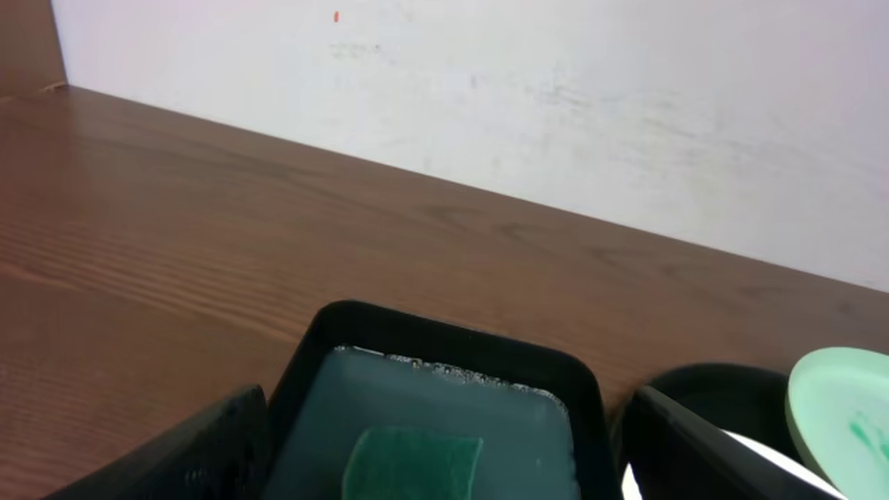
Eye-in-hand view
Question: Within the frame, could more equal-width items be lined up side by side to the left of the pale mint plate at 838,393 than to its right?
Answer: yes

Question: To put the pale mint plate at 838,393 dead centre, is aiming the camera a bit more to the right the correct fix?
Answer: yes

